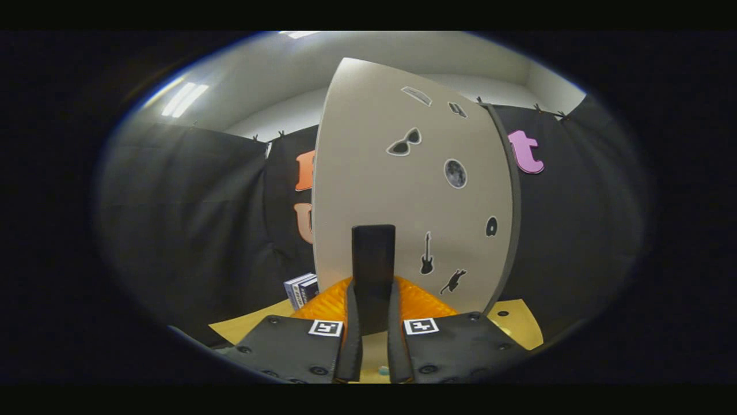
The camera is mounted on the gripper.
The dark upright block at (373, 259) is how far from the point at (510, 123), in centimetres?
Approximately 104.5 centimetres
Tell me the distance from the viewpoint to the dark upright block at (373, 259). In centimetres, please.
Approximately 12.0 centimetres
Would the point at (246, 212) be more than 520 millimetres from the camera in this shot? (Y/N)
Y
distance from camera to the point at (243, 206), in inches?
Approximately 42.2 inches
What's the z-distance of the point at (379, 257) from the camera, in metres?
Approximately 0.121 metres
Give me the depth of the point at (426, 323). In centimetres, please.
Approximately 7.0 centimetres
